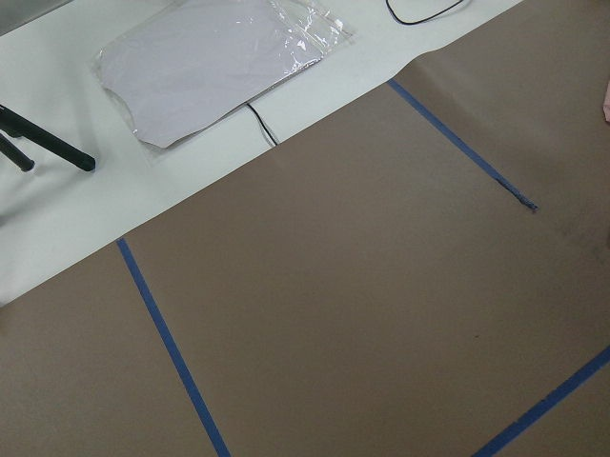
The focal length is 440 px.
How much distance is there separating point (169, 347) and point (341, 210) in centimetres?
23.9

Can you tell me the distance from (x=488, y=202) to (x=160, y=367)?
0.39 m

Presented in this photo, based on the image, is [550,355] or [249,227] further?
[249,227]

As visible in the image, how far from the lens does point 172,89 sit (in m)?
0.78

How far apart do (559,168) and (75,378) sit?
0.57 m

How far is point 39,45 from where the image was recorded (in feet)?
2.91

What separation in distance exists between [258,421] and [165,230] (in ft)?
0.80

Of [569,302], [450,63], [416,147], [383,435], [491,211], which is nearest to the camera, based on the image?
[383,435]

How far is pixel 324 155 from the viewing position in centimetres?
55.0

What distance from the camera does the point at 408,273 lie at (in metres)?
0.47

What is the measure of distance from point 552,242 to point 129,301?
1.505ft

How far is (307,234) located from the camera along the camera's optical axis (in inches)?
19.75

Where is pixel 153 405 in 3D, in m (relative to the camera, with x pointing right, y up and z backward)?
(-0.149, -0.171, -0.435)

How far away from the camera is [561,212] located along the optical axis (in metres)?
0.48

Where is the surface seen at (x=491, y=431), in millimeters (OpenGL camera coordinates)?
(164, -177, -390)

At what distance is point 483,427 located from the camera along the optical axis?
392 millimetres

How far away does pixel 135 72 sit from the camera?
0.81 meters

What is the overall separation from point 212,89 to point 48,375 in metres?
0.51

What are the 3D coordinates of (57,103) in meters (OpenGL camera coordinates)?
(-0.450, 0.233, -0.804)

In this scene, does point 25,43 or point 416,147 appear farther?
point 25,43

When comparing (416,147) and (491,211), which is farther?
(416,147)

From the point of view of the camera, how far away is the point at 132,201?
68.4 cm

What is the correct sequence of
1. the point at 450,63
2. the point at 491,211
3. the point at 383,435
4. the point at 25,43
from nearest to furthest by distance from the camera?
the point at 383,435
the point at 491,211
the point at 450,63
the point at 25,43
